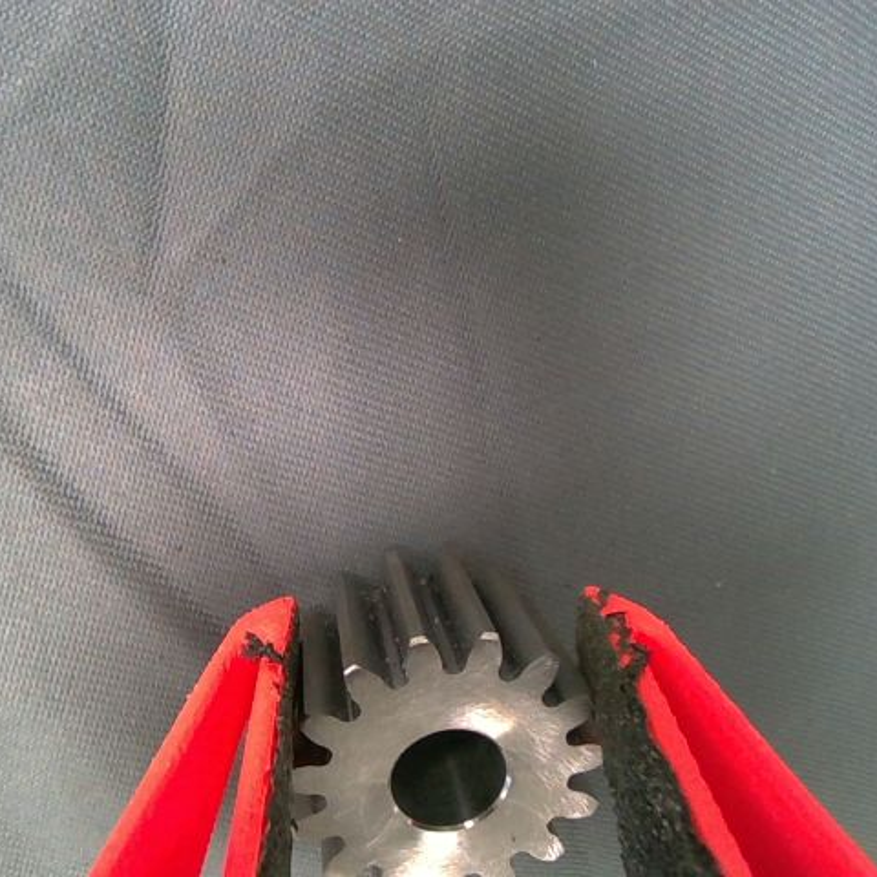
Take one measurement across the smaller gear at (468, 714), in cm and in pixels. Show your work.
Real size: about 3.4 cm
Edge pixels: (306, 714), (589, 714)
Size in pixels = 589 - 306 = 283 px
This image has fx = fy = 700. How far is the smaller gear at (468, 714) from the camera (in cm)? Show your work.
Depth = focal length * real size / size in pixels = 700 * 3.4 / 283 = 8.4 cm
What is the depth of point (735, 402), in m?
0.11
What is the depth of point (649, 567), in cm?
11.6
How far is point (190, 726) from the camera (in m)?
0.07
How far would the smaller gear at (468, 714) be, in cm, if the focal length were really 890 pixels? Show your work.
Depth = focal length * real size / size in pixels = 890 * 3.4 / 283 = 10.7 cm
